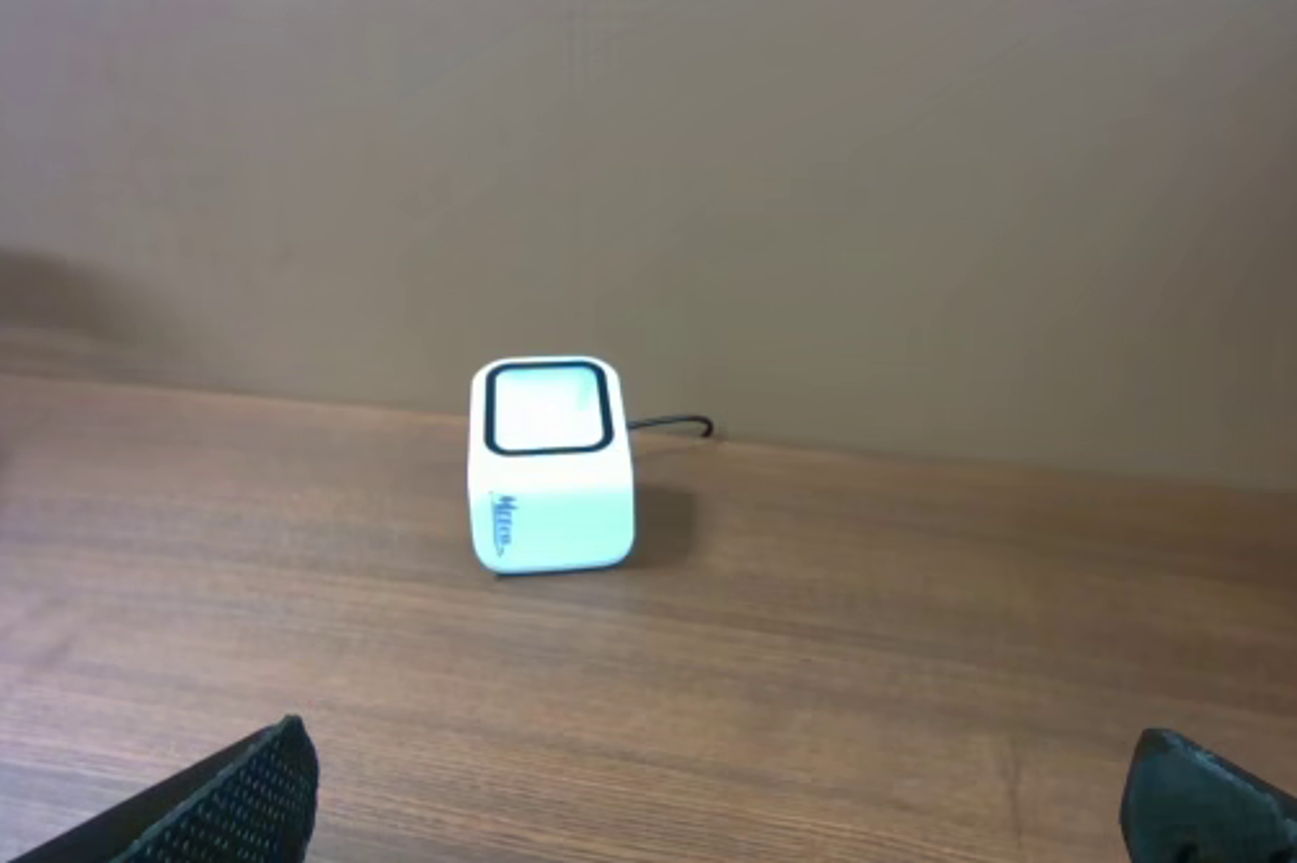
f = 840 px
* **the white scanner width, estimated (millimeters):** 88
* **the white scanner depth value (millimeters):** 453
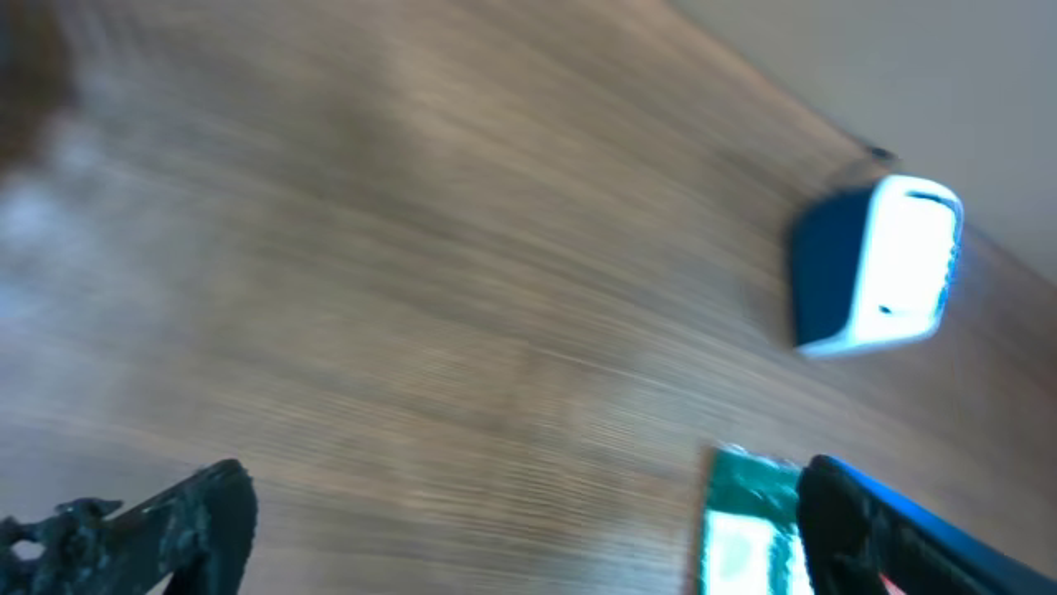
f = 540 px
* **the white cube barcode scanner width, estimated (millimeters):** 114
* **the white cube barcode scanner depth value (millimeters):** 344
